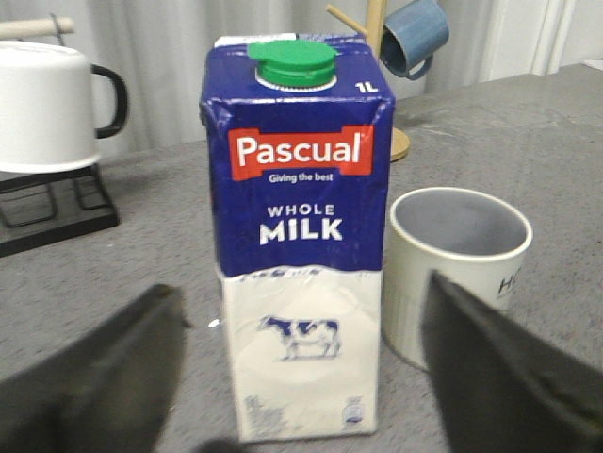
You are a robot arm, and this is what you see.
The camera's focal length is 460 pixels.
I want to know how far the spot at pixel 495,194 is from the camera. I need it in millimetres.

499 millimetres.

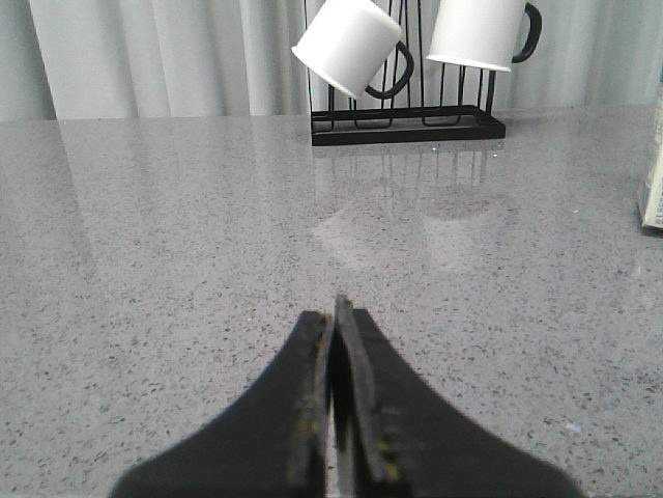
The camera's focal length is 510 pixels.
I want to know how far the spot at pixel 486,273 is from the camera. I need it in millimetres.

308 millimetres.

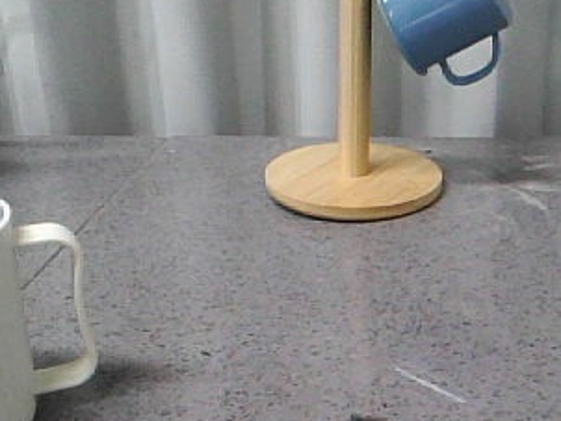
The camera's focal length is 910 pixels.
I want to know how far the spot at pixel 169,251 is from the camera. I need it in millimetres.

571 millimetres.

